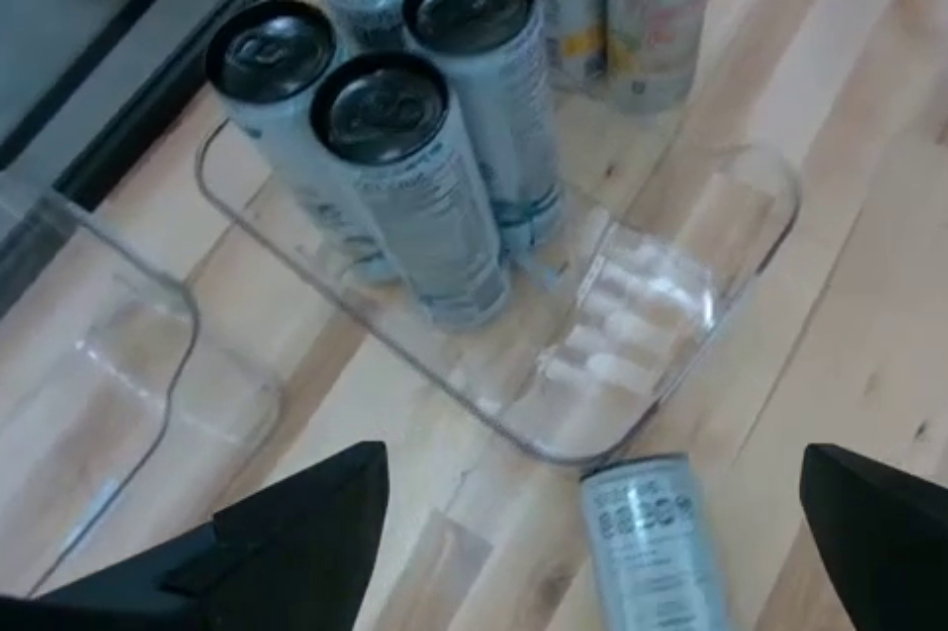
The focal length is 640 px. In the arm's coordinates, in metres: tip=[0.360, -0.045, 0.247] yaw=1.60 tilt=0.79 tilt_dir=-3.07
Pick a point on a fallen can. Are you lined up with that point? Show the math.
Fallen can: at (660, 574)
Spot straight below the gripper: (582, 599)
Gap right in the picture ≈ 0.034 m
Gap up in the picture ≈ 0.006 m
Picture right, in the arm's axes = (cos(yaw), sin(yaw)) = (cos(1.60), sin(1.60)) = (-0.029, 1.000)
Picture up, in the arm's axes = (-sin(yaw), cos(yaw)) = (-1.000, -0.029)
Move = gap right * picture right + gap up * picture up = 0.034 * (-0.029, 1.000) + 0.006 * (-1.000, -0.029) = (-0.007, 0.034) m
Target = tip + move = (0.360, -0.045) + (-0.007, 0.034) = (0.353, -0.011) m
Length of the move = sqrt((-0.007)^2 + 0.034^2) = 0.035 m
Lined up (within 0.02 m)? 0.035 >= 0.02, so no
